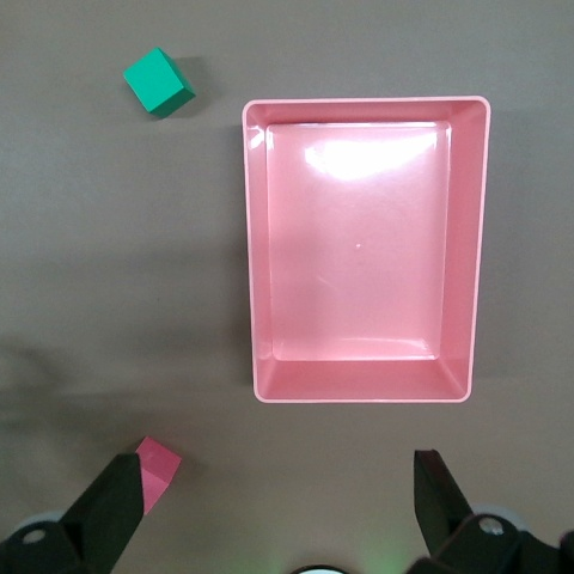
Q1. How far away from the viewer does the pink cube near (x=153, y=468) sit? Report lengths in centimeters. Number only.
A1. 60.9

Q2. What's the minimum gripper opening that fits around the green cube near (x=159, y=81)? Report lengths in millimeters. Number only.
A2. 56

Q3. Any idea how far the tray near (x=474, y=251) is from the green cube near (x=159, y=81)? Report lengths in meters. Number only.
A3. 0.379

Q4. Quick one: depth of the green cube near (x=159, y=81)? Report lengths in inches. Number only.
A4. 19.4

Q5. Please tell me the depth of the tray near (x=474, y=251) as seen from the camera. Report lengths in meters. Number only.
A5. 0.480

